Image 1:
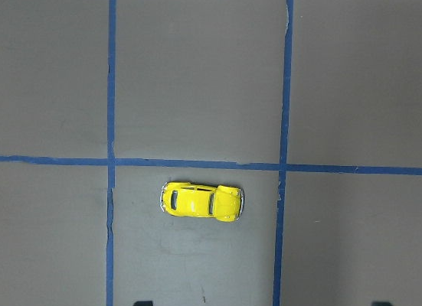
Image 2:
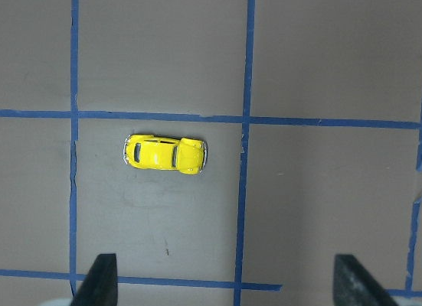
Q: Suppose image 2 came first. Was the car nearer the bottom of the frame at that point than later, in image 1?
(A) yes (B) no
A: B
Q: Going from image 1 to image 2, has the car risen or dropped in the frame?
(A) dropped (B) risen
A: B
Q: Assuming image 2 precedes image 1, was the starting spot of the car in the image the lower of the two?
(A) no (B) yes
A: A
